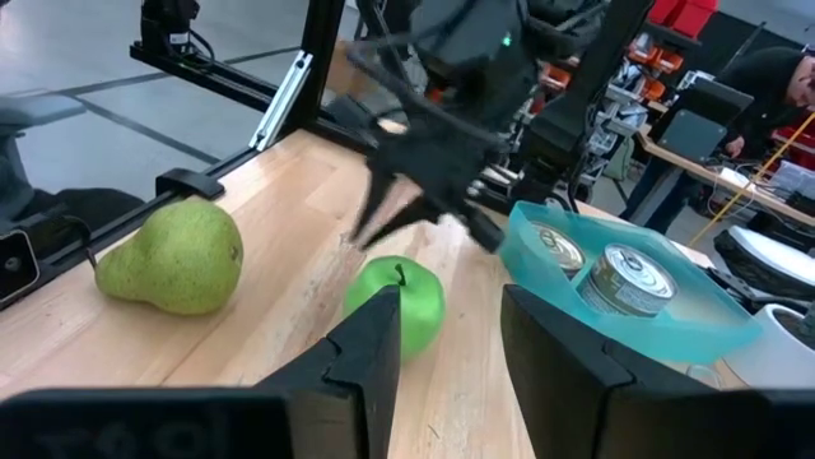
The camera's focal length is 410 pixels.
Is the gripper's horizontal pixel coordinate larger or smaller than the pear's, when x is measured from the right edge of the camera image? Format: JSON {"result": "smaller"}
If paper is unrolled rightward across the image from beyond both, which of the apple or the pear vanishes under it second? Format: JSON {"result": "the apple"}
